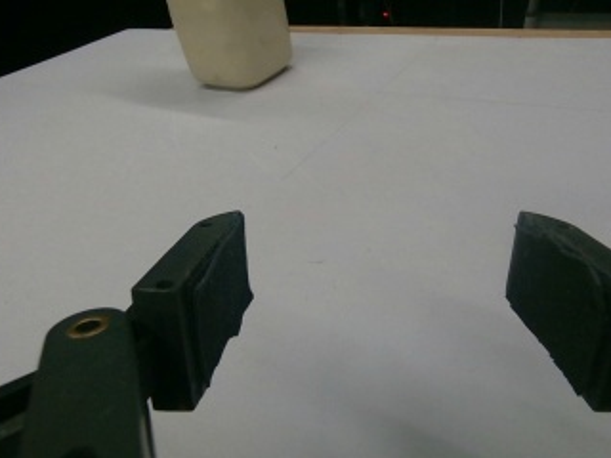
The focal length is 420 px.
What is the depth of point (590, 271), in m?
0.075
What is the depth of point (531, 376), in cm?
13.7
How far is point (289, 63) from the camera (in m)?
0.416
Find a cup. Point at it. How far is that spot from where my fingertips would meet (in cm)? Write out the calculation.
Where the fingertips would meet: pixel (377, 253), depth ≈ 11.2 cm
Cup: pixel (230, 44), depth ≈ 34.1 cm
Forward = object depth − fingertip depth = 34.1 − 11.2 = 22.9 cm
Right of the fingertips ≈ -10.4 cm
Down from the fingertips ≈ -15.9 cm
Straight-line distance = √(forward² + right² + down²) = √(22.9² + (-10.4)² + (-15.9)²) = 29.8 cm
